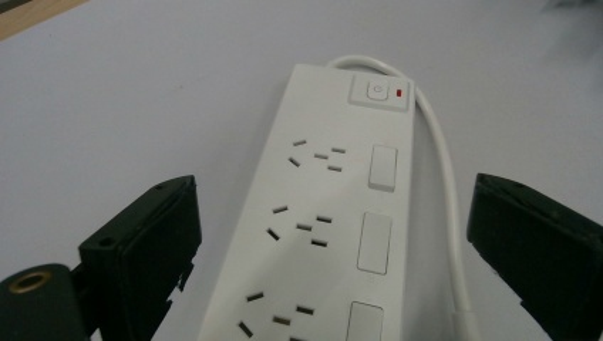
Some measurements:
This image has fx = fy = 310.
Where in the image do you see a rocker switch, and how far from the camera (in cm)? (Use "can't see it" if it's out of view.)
(380,93), 20.0 centimeters
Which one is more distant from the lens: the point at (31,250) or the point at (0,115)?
point at (0,115)
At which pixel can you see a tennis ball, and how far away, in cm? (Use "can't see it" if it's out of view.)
can't see it
